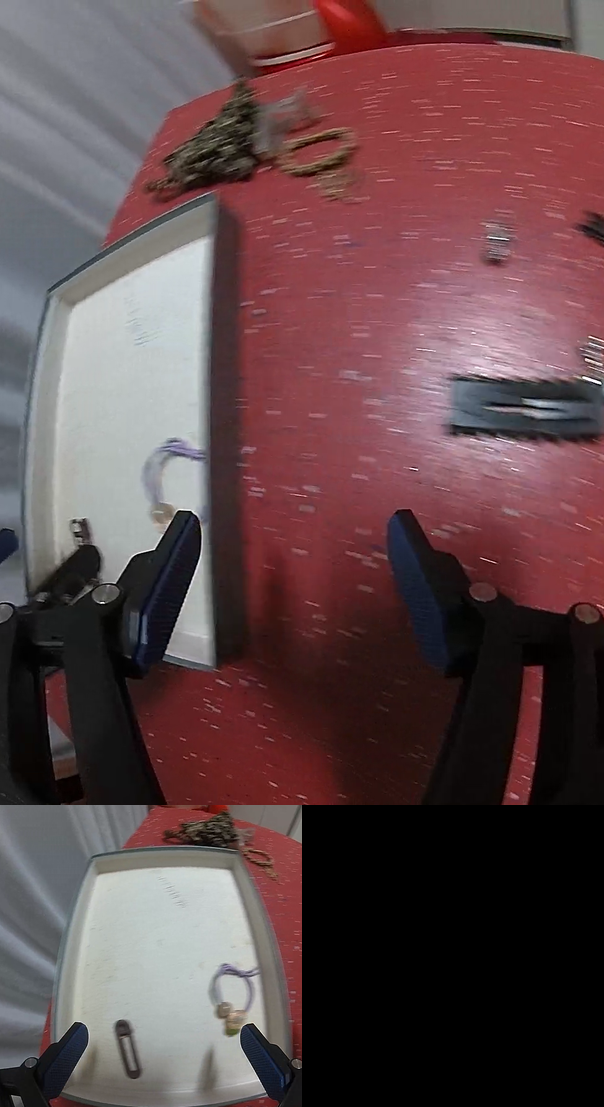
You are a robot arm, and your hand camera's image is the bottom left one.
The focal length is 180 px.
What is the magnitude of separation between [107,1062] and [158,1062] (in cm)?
4.9

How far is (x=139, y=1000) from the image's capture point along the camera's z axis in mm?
172

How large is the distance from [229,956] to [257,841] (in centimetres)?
29.9

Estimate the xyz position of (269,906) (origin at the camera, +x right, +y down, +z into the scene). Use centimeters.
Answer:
(16.1, -7.2, 20.7)

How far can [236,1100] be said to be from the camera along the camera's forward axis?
0.100m

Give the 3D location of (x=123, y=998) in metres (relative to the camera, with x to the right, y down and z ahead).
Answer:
(-0.027, 0.041, 0.174)

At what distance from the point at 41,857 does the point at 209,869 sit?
0.349m

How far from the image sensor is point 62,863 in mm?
381

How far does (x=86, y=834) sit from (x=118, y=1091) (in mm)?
571

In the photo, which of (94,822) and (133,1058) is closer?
(133,1058)

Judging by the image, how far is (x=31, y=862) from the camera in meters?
0.287

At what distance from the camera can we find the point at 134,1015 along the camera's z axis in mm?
166

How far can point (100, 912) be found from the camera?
0.723 ft

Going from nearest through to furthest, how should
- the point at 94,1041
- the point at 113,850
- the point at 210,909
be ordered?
the point at 94,1041 < the point at 210,909 < the point at 113,850

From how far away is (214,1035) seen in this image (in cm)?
15.1

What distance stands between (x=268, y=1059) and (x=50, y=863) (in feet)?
1.596

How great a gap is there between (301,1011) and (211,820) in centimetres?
33.7

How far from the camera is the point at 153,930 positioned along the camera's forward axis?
0.201 meters

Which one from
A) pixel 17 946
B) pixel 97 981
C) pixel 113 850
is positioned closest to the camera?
pixel 97 981

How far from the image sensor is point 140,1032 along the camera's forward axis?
0.523ft

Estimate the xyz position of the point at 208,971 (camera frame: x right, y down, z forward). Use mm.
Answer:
(58, 15, 176)

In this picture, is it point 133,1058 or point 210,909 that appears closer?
point 133,1058

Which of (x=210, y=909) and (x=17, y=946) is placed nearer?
(x=210, y=909)
